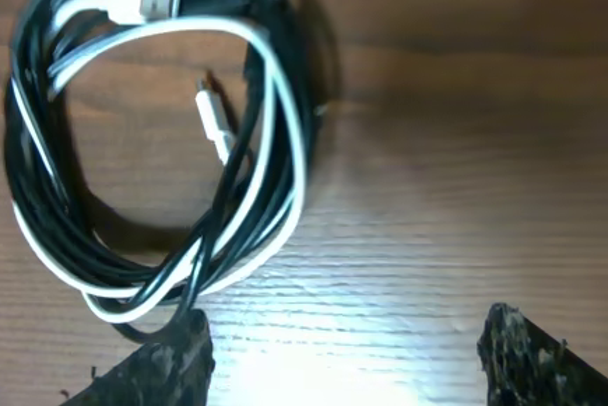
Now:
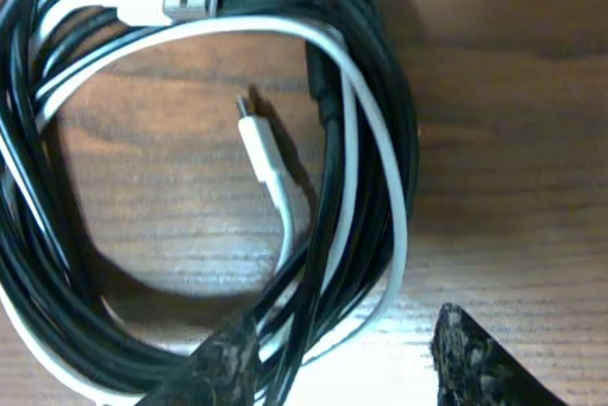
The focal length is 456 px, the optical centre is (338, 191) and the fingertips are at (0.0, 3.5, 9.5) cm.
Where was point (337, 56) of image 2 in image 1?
[263, 51]
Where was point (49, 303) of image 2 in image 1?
[56, 229]
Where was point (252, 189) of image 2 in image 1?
[207, 147]
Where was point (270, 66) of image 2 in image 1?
[221, 55]
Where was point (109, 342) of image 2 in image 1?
[97, 255]
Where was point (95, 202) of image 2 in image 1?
[90, 156]
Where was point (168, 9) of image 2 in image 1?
[143, 12]
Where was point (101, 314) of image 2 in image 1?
[92, 239]
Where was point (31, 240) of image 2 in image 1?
[42, 182]
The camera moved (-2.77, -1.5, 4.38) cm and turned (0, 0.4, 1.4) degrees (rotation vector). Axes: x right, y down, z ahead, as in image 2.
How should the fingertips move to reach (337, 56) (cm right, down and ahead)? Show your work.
Same point in image 1: (263, 51)
Lens distortion: small
Corrected for the turn = (263, 51) rotated by (0, -0.4, -1.4) degrees = (256, 53)
Parallax in x = 256 - 337 = -81 px
Pixels from centre = 256 - 338 = -82 px
Depth = (focal length * move right - pixels from centre * move ahead) / parallax = (456 * (-2.77) - (-82) * 4.38) / (-81) = (-1263.12 - (-359.16)) / (-81) = -903.96 / (-81) = 11.2 cm
Right of the camera = (x - centre x) * depth / focal length = (337 - 338) * 11.2 / 456 = 0.0 cm
Down from the camera = (y - centre y) * depth / focal length = (56 - 191) * 11.2 / 456 = -3.3 cm
From the fingertips = (right, down, depth) - fingertips = (0.0, -3.3, 11.2) - (0.0, 3.5, 9.5) = (0.0, -6.8, 1.7) cm
Between the fingers? no
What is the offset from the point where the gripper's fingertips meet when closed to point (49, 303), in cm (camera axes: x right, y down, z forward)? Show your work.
Same point in image 1: (56, 229)
Lens distortion: small
Corrected for the turn = (56, 229) rotated by (0, -0.4, -1.4) degrees = (53, 236)
Parallax in y = 236 - 303 = -67 px
Pixels from centre = 236 - 191 = 45 px
Depth = (focal length * move down - pixels from centre * move ahead) / parallax = (456 * (-1.5) - 45 * 4.38) / (-67) = (-684 - 197.1) / (-67) = -881.1 / (-67) = 13.2 cm
Right of the camera = (x - centre x) * depth / focal length = (49 - 338) * 13.2 / 456 = -8.4 cm
Down from the camera = (y - centre y) * depth / focal length = (303 - 191) * 13.2 / 456 = 3.2 cm
From the fingertips = (right, down, depth) - fingertips = (-8.4, 3.2, 13.2) - (0.0, 3.5, 9.5) = (-8.4, -0.3, 3.7) cm
Between the fingers? no
